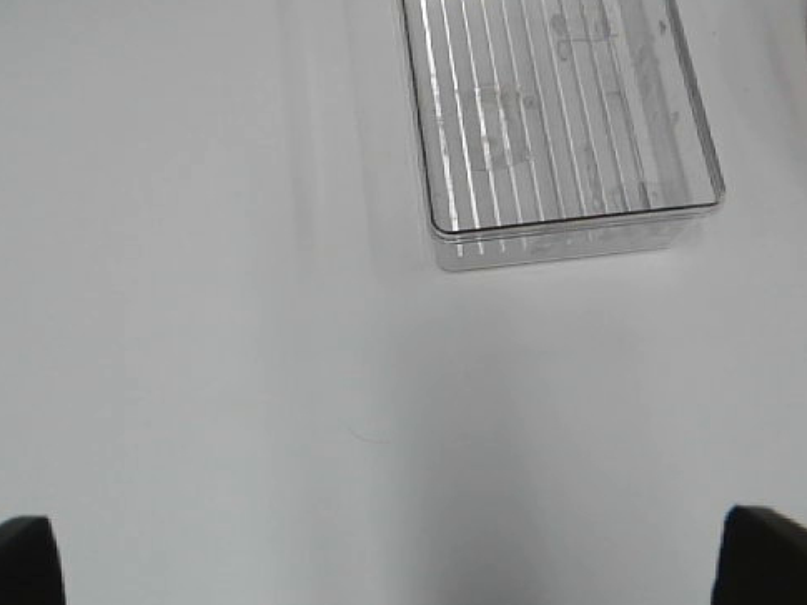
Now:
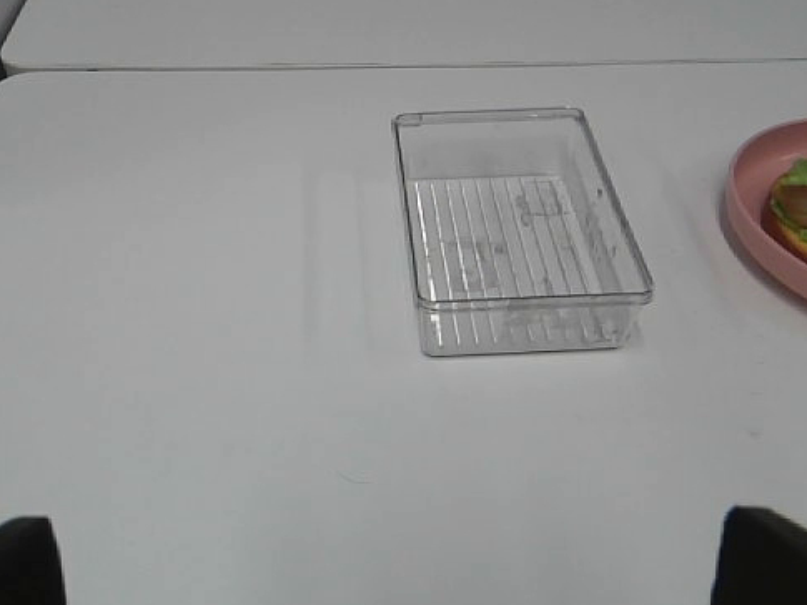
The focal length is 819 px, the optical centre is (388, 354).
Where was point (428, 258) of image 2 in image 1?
[441, 123]
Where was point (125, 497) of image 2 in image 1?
[119, 479]
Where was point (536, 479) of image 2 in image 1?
[573, 433]
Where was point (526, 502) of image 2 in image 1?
[561, 463]
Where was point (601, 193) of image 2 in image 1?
[665, 29]
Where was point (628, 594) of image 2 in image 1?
[670, 571]
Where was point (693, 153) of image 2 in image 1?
out of view
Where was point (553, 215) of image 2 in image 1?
[598, 40]
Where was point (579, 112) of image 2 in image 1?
out of view
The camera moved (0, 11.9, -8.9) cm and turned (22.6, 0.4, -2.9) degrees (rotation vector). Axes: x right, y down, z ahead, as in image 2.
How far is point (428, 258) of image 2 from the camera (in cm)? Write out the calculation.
Same point in image 1: (441, 123)
Lens distortion: small
Corrected for the turn = (441, 123) rotated by (-22.6, -0.4, 2.9) degrees = (437, 455)
Parallax in y = 455 - 258 = 197 px
Pixels from centre = 455 - 354 = 101 px
Depth = (focal length * move down - pixels from centre * move ahead) / parallax = (819 * 11.9 - 101 * (-8.9)) / 197 = (9746.1 - (-898.9)) / 197 = 10645 / 197 = 54.0 cm
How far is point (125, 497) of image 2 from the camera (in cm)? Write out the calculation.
Same point in image 1: (119, 479)
Lens distortion: small
Corrected for the turn = (119, 479) rotated by (-22.6, -0.4, 2.9) degrees = (55, 835)
Parallax in y = 835 - 497 = 338 px
Pixels from centre = 835 - 354 = 481 px
Depth = (focal length * move down - pixels from centre * move ahead) / parallax = (819 * 11.9 - 481 * (-8.9)) / 338 = (9746.1 - (-4280.9)) / 338 = 14027 / 338 = 41.5 cm
